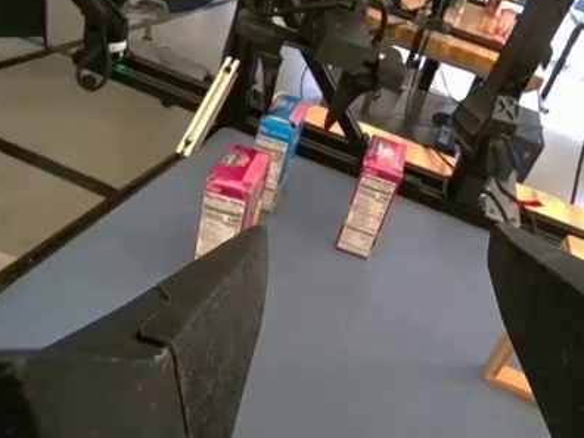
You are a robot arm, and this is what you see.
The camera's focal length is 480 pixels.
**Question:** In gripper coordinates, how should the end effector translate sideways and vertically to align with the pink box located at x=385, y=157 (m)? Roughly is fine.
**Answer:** It's 0.03 m right and 0.11 m down in the gripper's frame.

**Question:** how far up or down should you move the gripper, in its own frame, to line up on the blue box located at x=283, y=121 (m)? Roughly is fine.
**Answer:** The TCP, moving up or down in gripper coordinates to center on the blue box located at x=283, y=121, needs to go 0.08 m down.

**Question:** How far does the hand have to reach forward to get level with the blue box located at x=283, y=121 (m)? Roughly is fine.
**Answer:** Around 0.41 m forward.

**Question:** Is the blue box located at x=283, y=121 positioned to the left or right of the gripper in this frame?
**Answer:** I'm going with left.

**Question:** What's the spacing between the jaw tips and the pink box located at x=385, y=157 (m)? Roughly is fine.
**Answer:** That's about 0.41 m.

